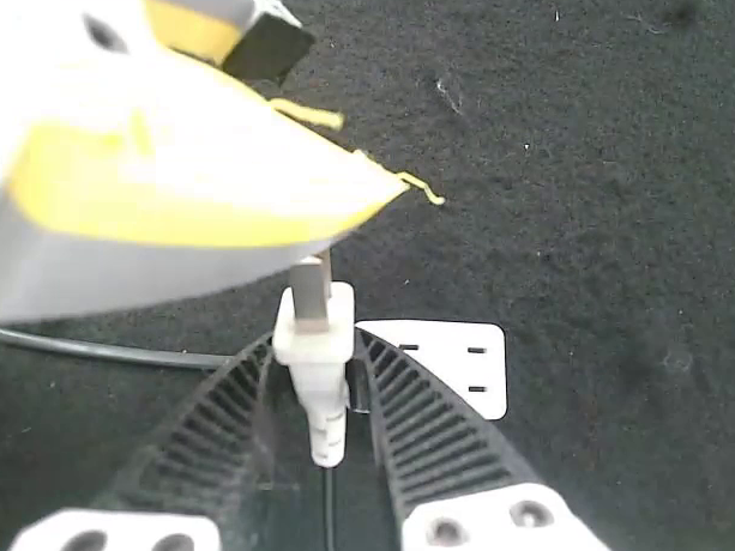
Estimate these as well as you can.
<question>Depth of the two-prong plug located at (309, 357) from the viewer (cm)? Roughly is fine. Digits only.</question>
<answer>11</answer>
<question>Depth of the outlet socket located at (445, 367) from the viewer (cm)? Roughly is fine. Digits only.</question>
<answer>17</answer>
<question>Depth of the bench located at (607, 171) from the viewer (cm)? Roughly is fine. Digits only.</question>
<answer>22</answer>
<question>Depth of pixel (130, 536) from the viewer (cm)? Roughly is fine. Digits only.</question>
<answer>7</answer>
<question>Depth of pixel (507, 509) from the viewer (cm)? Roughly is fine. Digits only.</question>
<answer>8</answer>
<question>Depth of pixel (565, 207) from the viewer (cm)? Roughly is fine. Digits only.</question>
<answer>21</answer>
